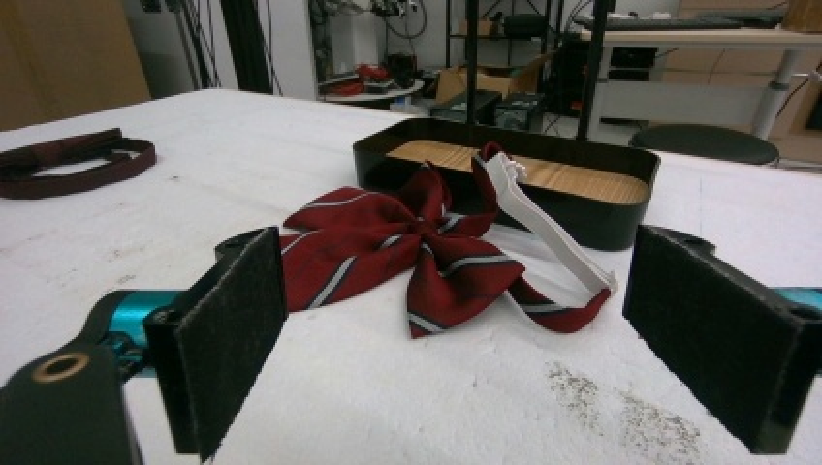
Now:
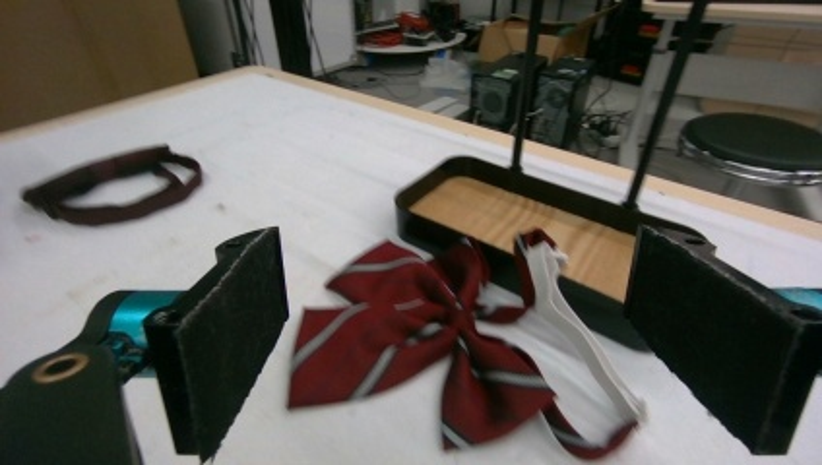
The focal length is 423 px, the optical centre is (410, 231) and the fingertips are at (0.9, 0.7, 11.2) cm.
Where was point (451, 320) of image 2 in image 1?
[413, 231]
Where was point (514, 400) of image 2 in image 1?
[481, 280]
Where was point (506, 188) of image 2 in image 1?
[465, 145]
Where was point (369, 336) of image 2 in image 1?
[328, 250]
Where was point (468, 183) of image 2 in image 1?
[427, 143]
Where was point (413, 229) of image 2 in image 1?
[373, 177]
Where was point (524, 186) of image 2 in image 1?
[481, 139]
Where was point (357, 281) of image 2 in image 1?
[315, 214]
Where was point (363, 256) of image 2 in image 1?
[321, 197]
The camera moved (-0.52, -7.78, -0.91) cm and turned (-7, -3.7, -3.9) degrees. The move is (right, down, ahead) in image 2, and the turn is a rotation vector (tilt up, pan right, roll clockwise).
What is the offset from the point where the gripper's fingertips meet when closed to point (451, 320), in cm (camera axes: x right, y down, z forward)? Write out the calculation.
Same point in image 1: (413, 231)
Lens distortion: small
With the camera's turn undone = (413, 231) rotated by (7, 3.7, 3.9) degrees = (442, 180)
Shift in y = 180 − 320 = -140 px
Pixels from centre = 180 − 231 = -51 px
Depth = (focal length × move down − pixels from centre × move ahead) / shift = (423 × (-7.78) − (-51) × (-0.91)) / (-140) = (-3290.94 − 46.41) / (-140) = -3337.35 / (-140) = 23.8 cm
Right of the camera = (x − centre x) × depth / focal length = (451 − 410) × 23.8 / 423 = 2.3 cm
Down from the camera = (y − centre y) × depth / focal length = (320 − 231) × 23.8 / 423 = 5.0 cm
Offset = (right, down, depth) − fingertips = (2.3, 5.0, 23.8) − (0.9, 0.7, 11.2) = (1.4, 4.3, 12.6) cm
Between the fingers? no
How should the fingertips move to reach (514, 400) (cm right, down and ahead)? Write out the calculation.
Same point in image 1: (481, 280)
Lens distortion: small
With the camera's turn undone = (481, 280) rotated by (7, 3.7, 3.9) degrees = (507, 234)
Shift in y = 234 − 400 = -166 px
Pixels from centre = 234 − 231 = 3 px
Depth = (focal length × move down − pixels from centre × move ahead) / shift = (423 × (-7.78) − 3 × (-0.91)) / (-166) = (-3290.94 − (-2.73)) / (-166) = -3288.21 / (-166) = 19.8 cm
Right of the camera = (x − centre x) × depth / focal length = (514 − 410) × 19.8 / 423 = 4.9 cm
Down from the camera = (y − centre y) × depth / focal length = (400 − 231) × 19.8 / 423 = 7.9 cm
Offset = (right, down, depth) − fingertips = (4.9, 7.9, 19.8) − (0.9, 0.7, 11.2) = (4.0, 7.2, 8.6) cm
Between the fingers? no
